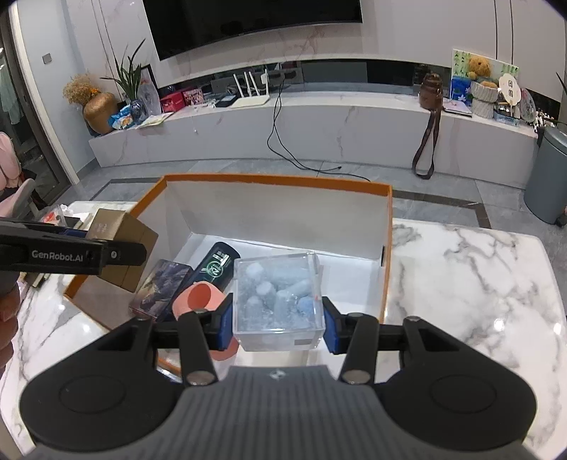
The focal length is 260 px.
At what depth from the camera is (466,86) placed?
883 millimetres

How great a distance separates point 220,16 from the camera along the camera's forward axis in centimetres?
96.1

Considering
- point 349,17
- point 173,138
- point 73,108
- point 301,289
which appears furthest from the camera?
point 73,108

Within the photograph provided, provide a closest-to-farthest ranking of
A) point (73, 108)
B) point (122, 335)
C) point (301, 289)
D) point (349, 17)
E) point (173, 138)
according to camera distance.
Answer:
point (122, 335) < point (301, 289) < point (349, 17) < point (173, 138) < point (73, 108)

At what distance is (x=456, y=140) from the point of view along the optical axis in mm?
928

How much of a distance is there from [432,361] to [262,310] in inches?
3.17

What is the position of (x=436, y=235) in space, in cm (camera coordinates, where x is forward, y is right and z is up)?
(32.6, 22.0, 0.5)

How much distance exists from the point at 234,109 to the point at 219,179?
110.0 centimetres

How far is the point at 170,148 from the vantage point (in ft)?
5.051

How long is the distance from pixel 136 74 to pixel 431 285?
1962 mm

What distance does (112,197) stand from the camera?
147.3cm

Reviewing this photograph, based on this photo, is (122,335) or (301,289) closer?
(122,335)

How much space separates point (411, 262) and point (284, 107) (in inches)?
41.61

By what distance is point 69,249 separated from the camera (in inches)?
4.52

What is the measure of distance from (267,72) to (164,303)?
1.327m

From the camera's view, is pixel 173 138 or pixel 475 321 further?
pixel 173 138

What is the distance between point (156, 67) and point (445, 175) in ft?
6.107

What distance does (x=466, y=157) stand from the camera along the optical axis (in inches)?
37.66

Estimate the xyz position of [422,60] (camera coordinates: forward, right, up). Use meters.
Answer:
(0.920, 0.686, 0.857)

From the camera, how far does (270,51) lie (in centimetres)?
115.3

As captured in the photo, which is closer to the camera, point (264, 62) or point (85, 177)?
point (264, 62)

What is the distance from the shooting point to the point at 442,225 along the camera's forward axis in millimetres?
335

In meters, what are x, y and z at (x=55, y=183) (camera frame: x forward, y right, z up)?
(1.778, -2.081, 0.516)
